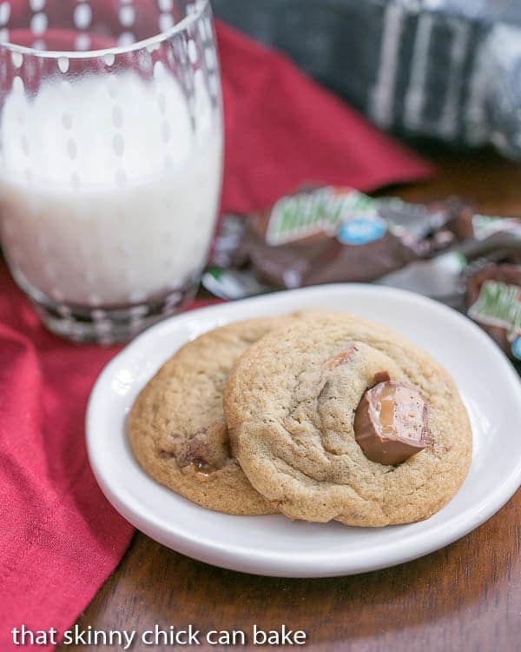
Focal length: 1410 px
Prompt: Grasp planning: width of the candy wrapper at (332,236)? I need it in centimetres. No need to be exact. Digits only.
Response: 4

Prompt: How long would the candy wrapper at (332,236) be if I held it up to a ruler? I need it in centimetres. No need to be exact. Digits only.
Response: 9

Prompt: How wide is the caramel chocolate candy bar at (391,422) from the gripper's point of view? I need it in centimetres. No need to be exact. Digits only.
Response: 2

